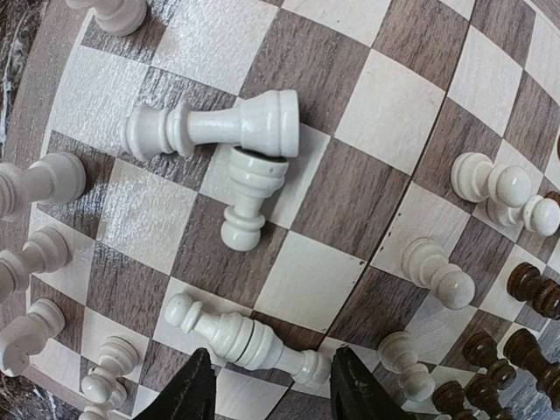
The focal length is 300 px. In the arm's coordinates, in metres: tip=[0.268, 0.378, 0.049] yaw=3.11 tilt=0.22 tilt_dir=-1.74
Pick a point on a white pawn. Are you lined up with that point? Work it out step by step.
White pawn: at (248, 343)
Spot straight below the gripper: (272, 363)
Offset right in the picture: about -0.008 m
Offset up in the picture: about 0.013 m
Picture right, in the arm's axes = (cos(yaw), sin(yaw)) = (cos(3.11), sin(3.11)) = (-1.000, 0.032)
Picture up, in the arm's axes = (-sin(yaw), cos(yaw)) = (-0.032, -1.000)
Move = offset right * picture right + offset up * picture up = -0.008 * (-1.000, 0.032) + 0.013 * (-0.032, -1.000) = (0.008, -0.013) m
New position = tip + move = (0.268, 0.378) + (0.008, -0.013) = (0.276, 0.365) m
Distance to move = sqrt(0.008^2 + (-0.013)^2) = 0.015 m
Lined up (within 0.02 m)? 0.015 < 0.02, so yes
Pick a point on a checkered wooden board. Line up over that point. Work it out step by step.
Checkered wooden board: at (407, 85)
Spot straight below the gripper: (272, 363)
Offset right in the picture: about 0.041 m
Offset up in the picture: about 0.091 m
Picture right, in the arm's axes = (cos(yaw), sin(yaw)) = (cos(3.11), sin(3.11)) = (-1.000, 0.032)
Picture up, in the arm's axes = (-sin(yaw), cos(yaw)) = (-0.032, -1.000)
Move = offset right * picture right + offset up * picture up = 0.041 * (-1.000, 0.032) + 0.091 * (-0.032, -1.000) = (-0.044, -0.090) m
New position = tip + move = (0.268, 0.378) + (-0.044, -0.090) = (0.224, 0.288) m
Distance to move = sqrt((-0.044)^2 + (-0.090)^2) = 0.100 m
Already lined up (within 0.02 m)? 0.100 >= 0.02, so no
